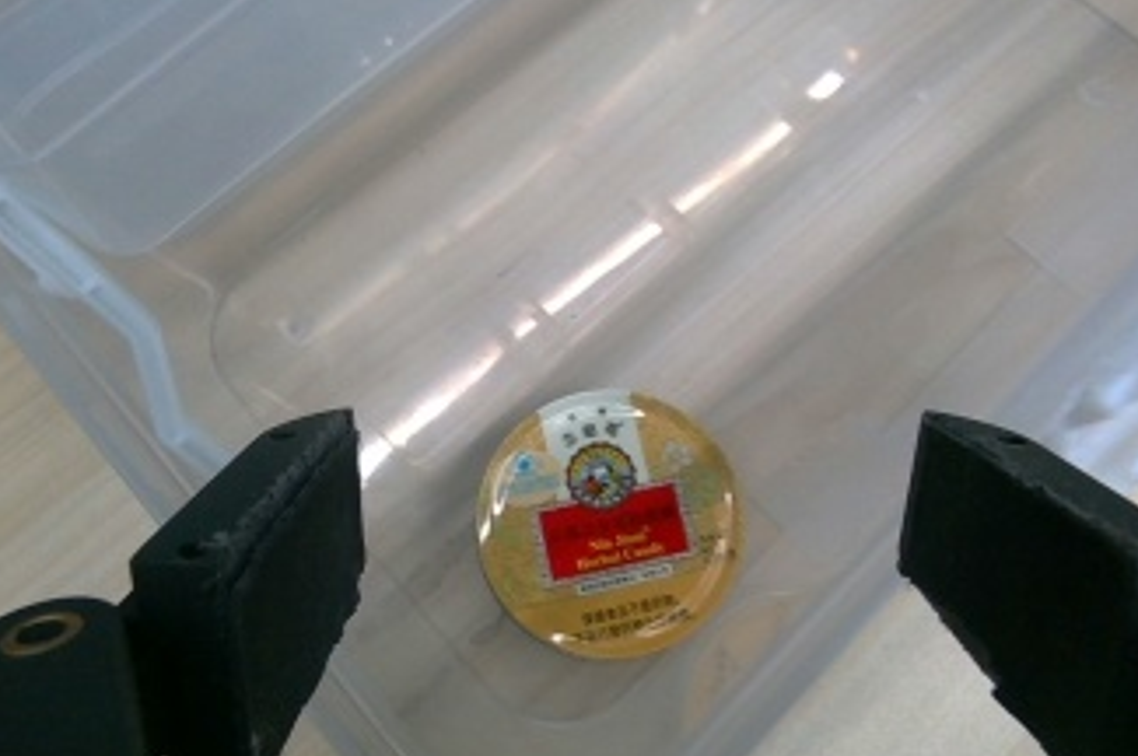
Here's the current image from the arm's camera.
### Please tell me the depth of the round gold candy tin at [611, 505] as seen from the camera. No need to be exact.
20 cm

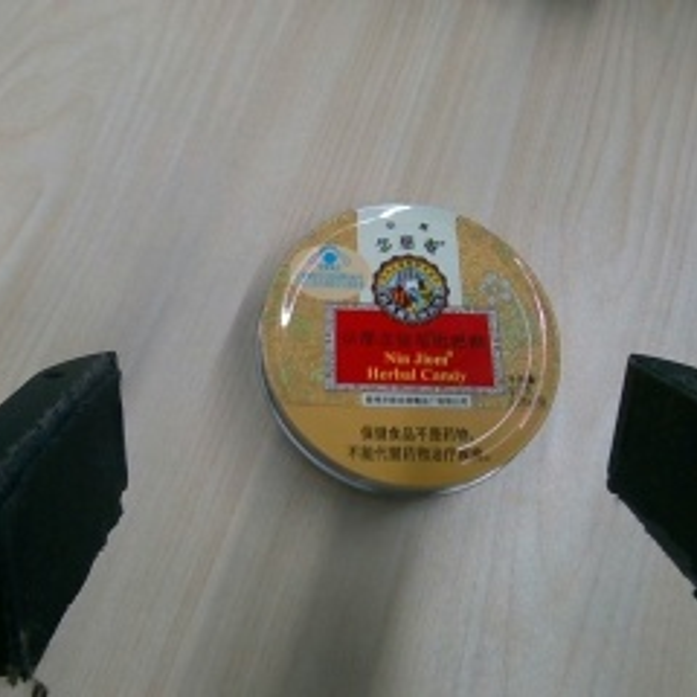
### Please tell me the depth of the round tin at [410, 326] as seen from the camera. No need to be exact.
15 cm

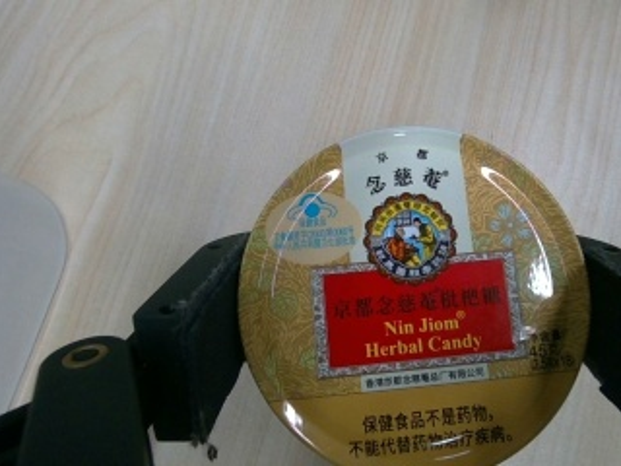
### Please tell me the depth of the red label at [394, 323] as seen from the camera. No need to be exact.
8 cm

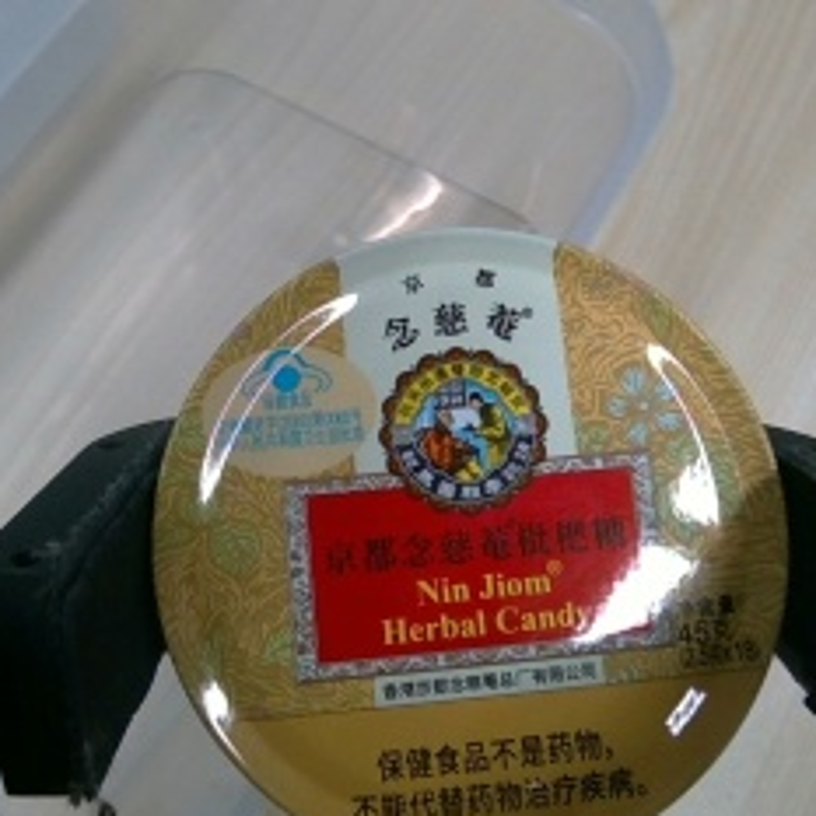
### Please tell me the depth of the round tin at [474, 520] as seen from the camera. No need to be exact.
8 cm

